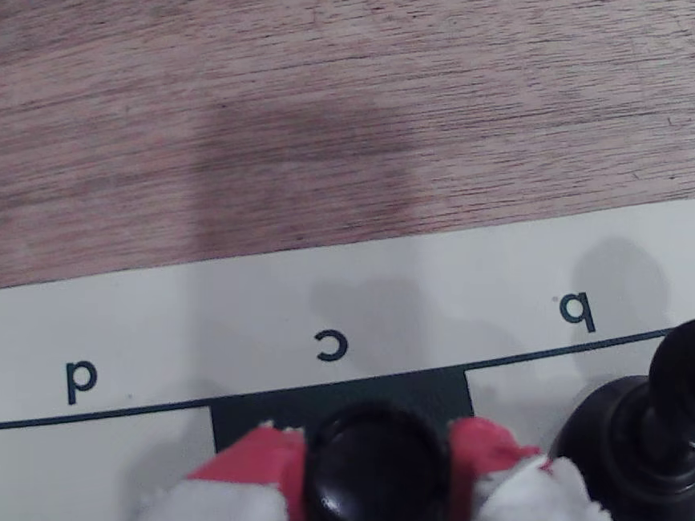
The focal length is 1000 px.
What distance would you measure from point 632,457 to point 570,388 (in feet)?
0.071

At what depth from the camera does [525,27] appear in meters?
0.178

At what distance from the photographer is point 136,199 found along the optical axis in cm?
15.9

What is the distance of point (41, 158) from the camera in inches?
6.43

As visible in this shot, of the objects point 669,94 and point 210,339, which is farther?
point 669,94

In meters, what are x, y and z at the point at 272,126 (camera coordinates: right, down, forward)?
(-0.013, -0.023, 0.167)

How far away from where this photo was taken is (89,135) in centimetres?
16.5

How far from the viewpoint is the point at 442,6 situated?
180 millimetres

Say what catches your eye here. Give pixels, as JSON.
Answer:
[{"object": "green c-file edge square", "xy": [421, 386]}]

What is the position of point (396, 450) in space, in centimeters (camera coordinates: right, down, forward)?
(0.6, 2.4, 12.1)

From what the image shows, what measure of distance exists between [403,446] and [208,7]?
0.319 ft

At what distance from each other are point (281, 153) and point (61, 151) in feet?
0.126

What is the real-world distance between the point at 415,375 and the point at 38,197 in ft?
0.227

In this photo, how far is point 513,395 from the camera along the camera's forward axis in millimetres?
144

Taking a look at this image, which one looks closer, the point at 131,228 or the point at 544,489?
the point at 544,489

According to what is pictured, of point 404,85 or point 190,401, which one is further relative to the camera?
point 404,85

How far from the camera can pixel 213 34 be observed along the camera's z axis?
176 mm

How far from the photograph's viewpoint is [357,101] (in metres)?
0.169
